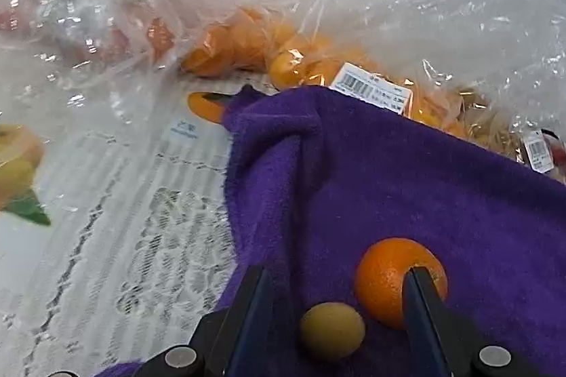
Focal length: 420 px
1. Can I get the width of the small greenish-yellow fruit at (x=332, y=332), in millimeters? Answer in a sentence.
Width-wise, the small greenish-yellow fruit at (x=332, y=332) comes in at 25mm.
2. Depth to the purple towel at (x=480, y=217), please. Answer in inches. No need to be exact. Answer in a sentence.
The purple towel at (x=480, y=217) appears at a camera distance of 11in.
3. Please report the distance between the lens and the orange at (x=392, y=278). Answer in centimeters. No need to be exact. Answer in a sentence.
From where the picture was taken, the orange at (x=392, y=278) is about 17cm away.
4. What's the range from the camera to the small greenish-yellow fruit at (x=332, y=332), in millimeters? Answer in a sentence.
Along the camera's viewing axis, the small greenish-yellow fruit at (x=332, y=332) is 147mm out.
